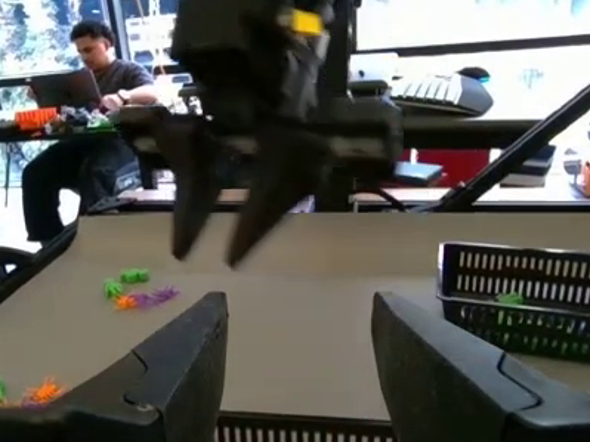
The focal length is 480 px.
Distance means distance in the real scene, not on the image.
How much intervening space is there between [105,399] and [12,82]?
3.497m

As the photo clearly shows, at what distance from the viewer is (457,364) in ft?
0.236

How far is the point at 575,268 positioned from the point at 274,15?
38.1 cm

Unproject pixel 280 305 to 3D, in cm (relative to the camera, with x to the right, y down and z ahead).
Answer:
(-1.7, 8.8, 49.8)

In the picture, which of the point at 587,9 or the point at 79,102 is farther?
the point at 587,9

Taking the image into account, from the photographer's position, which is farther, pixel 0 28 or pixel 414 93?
pixel 0 28

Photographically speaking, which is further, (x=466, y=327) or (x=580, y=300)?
(x=580, y=300)

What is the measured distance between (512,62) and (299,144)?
3177 mm

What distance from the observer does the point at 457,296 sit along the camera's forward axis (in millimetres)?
491

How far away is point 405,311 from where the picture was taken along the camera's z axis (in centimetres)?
9.4

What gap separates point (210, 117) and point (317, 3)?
0.092m

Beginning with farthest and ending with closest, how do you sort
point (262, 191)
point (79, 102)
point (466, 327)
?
point (79, 102) → point (466, 327) → point (262, 191)

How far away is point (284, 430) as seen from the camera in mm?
284

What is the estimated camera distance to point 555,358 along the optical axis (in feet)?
1.348

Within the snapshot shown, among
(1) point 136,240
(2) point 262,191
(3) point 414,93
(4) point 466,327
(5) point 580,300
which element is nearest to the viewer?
(2) point 262,191

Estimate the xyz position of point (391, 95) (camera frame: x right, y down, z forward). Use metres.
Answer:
(0.202, -0.269, 1.065)

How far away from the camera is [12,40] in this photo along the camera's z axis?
3.035m

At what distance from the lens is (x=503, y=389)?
65 millimetres

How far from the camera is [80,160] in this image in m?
2.256

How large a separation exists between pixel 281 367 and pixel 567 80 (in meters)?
3.220

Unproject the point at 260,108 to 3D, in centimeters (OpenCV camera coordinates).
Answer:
(-2.0, -6.3, 27.1)

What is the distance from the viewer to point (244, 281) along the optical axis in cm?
54.2

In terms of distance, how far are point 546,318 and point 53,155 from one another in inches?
92.52
